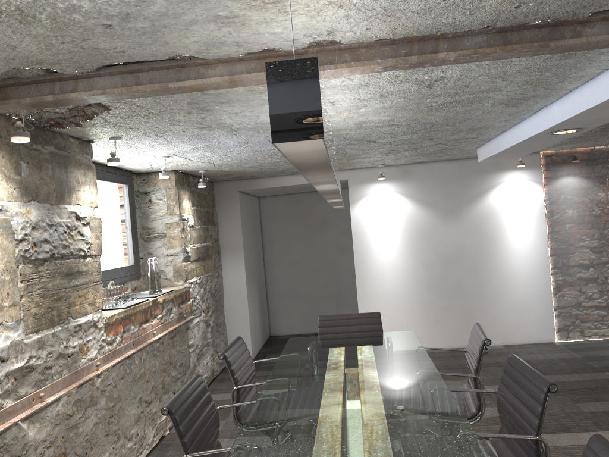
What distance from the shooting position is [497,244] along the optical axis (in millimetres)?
5988

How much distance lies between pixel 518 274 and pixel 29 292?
509cm

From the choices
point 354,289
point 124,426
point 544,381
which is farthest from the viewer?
point 354,289

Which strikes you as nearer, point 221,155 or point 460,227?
point 221,155

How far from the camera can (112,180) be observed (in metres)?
4.35

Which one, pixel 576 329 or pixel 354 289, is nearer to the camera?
pixel 576 329

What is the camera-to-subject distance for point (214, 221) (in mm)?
6123

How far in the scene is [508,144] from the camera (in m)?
4.18

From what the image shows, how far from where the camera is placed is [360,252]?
6.12m

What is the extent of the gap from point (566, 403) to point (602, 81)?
2585mm

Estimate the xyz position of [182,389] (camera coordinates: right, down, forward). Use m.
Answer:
(-0.54, 0.72, 2.36)

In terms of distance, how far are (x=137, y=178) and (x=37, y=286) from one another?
7.98ft

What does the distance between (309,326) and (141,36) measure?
20.5ft

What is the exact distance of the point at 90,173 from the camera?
10.6 ft

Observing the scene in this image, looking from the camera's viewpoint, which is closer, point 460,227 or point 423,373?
point 423,373

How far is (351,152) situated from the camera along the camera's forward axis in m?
4.73

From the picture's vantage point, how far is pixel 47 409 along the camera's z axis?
2.61 m

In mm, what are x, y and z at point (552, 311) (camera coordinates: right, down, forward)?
(2797, 935, 5941)

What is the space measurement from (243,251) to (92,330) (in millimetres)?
3206

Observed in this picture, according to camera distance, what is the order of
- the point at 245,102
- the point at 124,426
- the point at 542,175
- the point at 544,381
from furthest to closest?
1. the point at 542,175
2. the point at 124,426
3. the point at 245,102
4. the point at 544,381

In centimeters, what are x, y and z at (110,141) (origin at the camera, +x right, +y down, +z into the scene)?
(-118, -53, 321)

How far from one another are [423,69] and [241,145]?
6.06 feet

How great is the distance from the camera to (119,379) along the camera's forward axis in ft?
11.0
